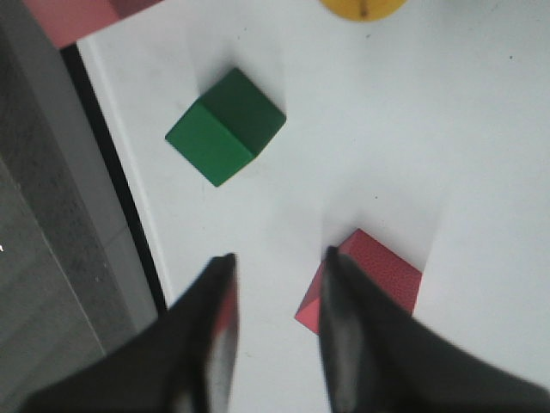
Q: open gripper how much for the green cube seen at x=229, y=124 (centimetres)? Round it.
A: ~6 cm
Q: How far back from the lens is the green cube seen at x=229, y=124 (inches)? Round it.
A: ~10 in
